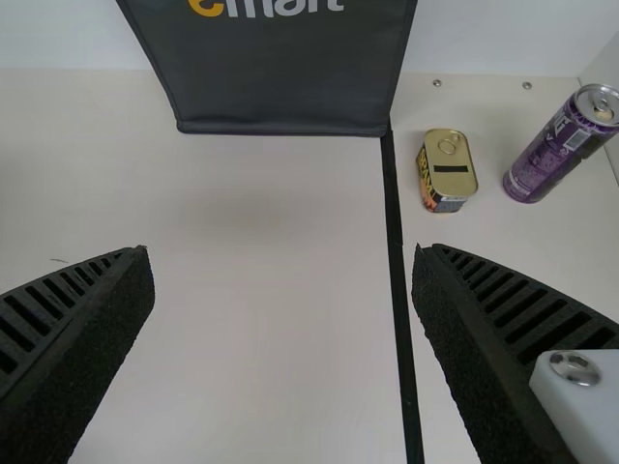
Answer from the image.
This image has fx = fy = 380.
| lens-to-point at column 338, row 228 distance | 47.9 centimetres |
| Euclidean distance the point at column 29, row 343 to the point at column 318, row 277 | 38.6 centimetres |
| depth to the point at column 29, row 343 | 7.2 centimetres |
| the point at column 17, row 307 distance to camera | 8.0 centimetres |
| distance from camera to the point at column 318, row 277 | 45.2 centimetres |
